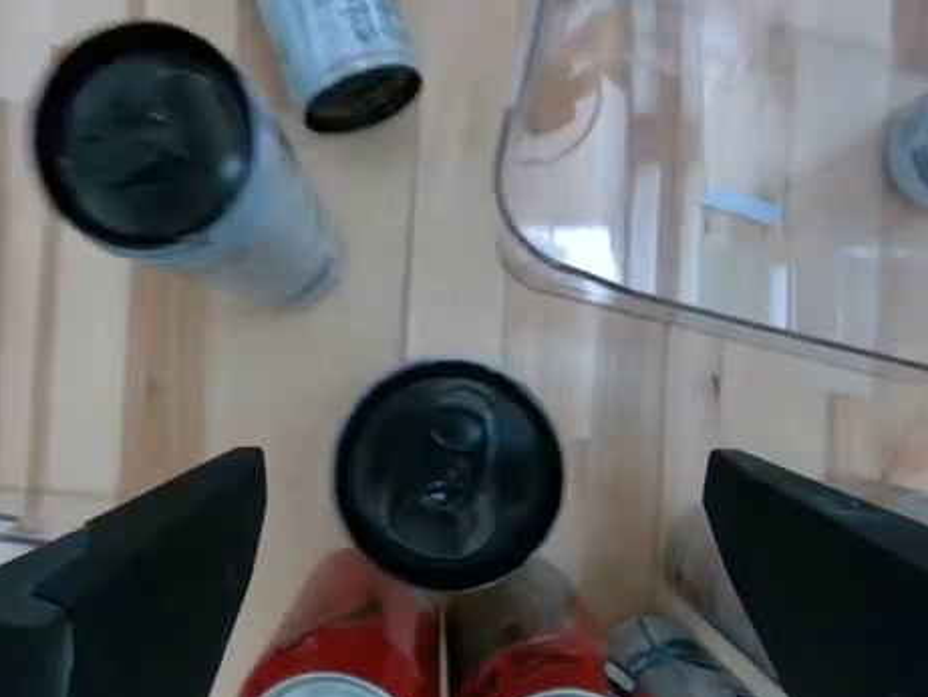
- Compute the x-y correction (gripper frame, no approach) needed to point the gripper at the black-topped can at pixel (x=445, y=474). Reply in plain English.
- Move the gripper 0.2 in left and 0.8 in down.
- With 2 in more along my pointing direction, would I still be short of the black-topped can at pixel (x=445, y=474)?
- No.
